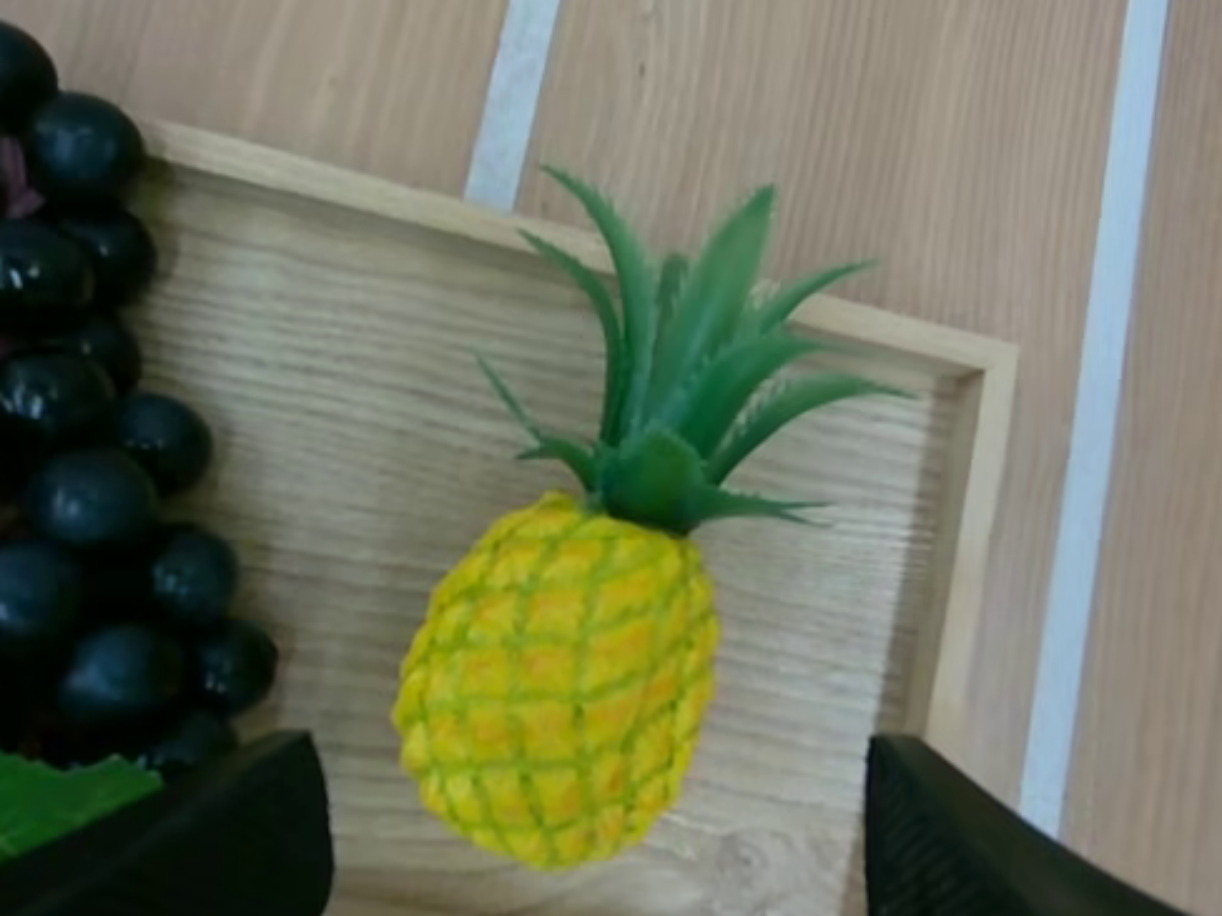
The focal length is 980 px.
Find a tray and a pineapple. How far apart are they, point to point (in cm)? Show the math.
Tray: at (324, 309), depth ≈ 22.1 cm
Pineapple: at (558, 676), depth ≈ 16.5 cm
Offset across the image ≈ 9.6 cm
Depth offset = 22.1 - 16.5 = 5.6 cm
Total distance = √(offset across the image² + depth offset²) = √(9.6² + 5.6²) = 11.1 cm
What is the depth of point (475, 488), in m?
0.224
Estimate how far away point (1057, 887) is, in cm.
7.6
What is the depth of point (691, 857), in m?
0.225
